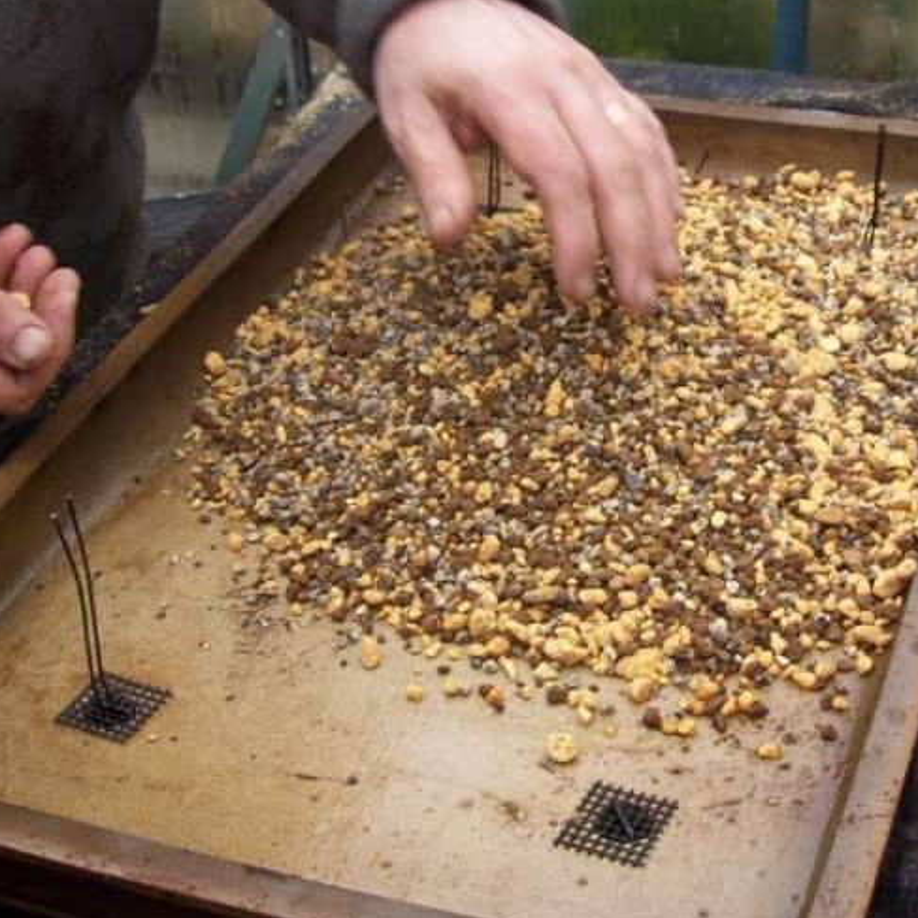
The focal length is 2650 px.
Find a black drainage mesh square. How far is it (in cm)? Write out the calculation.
Pixel: (617, 824)
Edge pixels: (557, 836), (675, 813)
Size in pixels = √((675 − 557)² + (836 − 813)²) = 120 px
True size ≈ 4.8 cm
Distance = focal length × true size ÷ size in pixels = 2650 × 4.8 ÷ 120 = 106.0 cm
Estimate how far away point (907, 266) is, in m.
1.28
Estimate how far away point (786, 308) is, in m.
1.25
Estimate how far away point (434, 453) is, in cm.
118.3
